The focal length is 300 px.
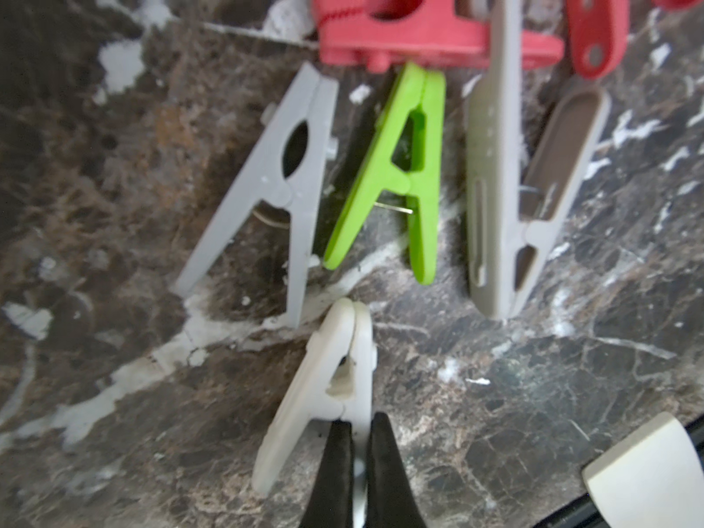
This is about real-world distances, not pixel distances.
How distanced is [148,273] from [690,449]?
22.6 cm

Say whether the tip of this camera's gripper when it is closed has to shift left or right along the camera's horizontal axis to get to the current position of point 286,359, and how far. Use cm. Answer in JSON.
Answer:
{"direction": "left", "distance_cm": 2.2}

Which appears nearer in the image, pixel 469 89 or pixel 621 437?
pixel 469 89

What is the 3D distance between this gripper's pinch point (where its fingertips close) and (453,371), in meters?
0.037

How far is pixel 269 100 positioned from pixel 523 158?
0.070m

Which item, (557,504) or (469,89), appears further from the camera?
(557,504)

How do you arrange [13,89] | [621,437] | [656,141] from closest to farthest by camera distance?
[13,89] < [656,141] < [621,437]

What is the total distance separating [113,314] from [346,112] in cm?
7.8

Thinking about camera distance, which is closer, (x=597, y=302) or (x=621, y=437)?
(x=597, y=302)

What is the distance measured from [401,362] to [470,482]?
68mm

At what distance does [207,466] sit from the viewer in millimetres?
98

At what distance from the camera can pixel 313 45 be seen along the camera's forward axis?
67 millimetres

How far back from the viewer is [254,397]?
0.093 m

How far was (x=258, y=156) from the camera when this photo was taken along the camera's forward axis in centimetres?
6.1

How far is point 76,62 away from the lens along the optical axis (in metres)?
0.062

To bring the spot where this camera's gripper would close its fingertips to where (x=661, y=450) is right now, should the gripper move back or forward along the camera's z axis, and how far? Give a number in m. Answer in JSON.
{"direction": "forward", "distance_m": 0.033}

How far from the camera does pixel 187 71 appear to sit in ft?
0.215

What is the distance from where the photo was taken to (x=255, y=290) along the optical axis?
83 mm

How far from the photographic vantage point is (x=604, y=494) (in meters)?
0.131

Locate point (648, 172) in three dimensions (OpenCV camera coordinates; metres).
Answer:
(0.093, -0.027, 0.091)

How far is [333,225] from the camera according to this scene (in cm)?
8.1

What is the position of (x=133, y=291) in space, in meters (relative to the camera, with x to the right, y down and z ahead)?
(-0.057, 0.007, 0.078)

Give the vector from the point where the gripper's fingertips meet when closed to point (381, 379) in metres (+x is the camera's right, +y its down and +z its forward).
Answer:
(0.008, -0.014, 0.003)

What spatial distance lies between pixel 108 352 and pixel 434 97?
10.4 cm

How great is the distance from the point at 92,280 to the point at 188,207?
3.0 cm

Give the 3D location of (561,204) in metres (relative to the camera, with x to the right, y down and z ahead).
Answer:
(0.053, -0.014, 0.074)

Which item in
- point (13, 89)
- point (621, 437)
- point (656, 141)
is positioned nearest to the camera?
point (13, 89)
